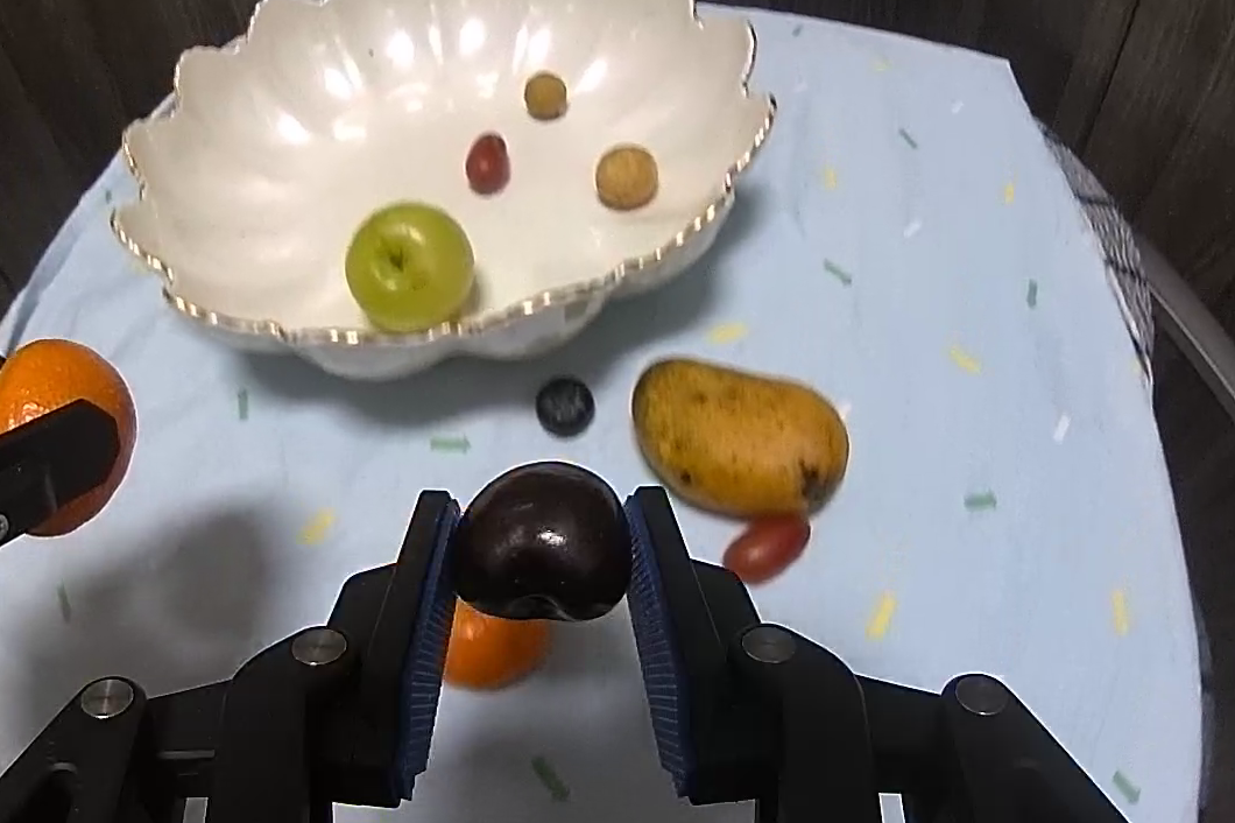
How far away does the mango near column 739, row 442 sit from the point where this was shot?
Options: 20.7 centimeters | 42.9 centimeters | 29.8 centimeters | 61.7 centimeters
20.7 centimeters
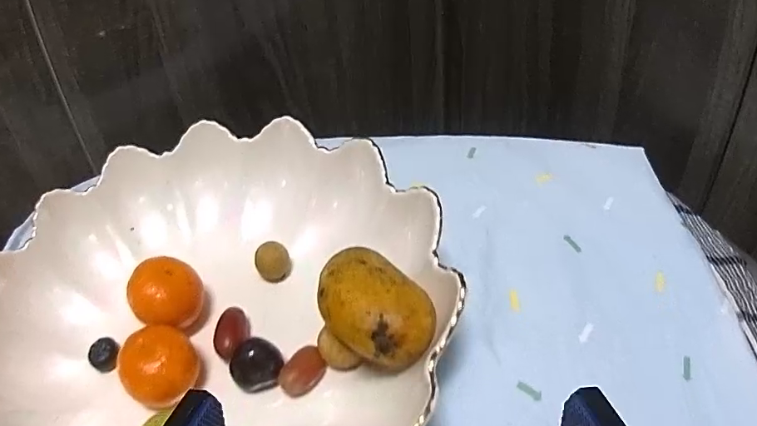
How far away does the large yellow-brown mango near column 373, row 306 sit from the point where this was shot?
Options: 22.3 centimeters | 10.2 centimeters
22.3 centimeters
